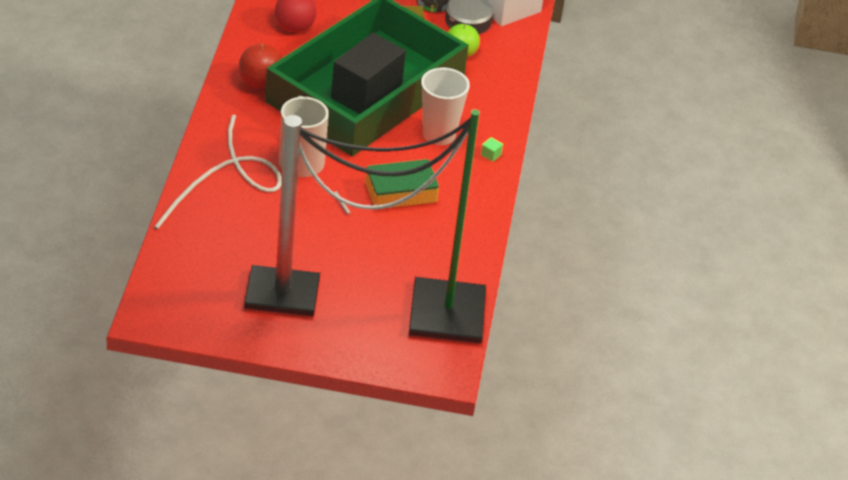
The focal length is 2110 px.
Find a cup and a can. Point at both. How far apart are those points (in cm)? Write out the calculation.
Cup: at (442, 102), depth: about 349.7 cm
Can: at (469, 14), depth: about 378.8 cm
Difference in the image plane: about 18.4 cm
Depth difference = 378.8 - 349.7 = 29.1 cm
Total distance = sqrt(difference in the image plane^2 + depth difference^2) = sqrt(18.4^2 + 29.1^2) = 34.4 cm
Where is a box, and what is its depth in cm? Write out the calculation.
Pixel: (367, 73)
Edges: (333, 99), (402, 48)
Apparent size = sqrt((402 - 333)^2 + (99 - 48)^2) = 86 px
True size: about 14.7 cm
Depth = focal length * true size / apparent size = 2110 * 14.7 / 86 = 360.7 cm
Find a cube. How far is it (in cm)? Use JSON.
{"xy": [491, 149], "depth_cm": 354.1}
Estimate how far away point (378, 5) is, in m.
3.736
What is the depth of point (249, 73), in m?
3.595
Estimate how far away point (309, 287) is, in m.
3.280
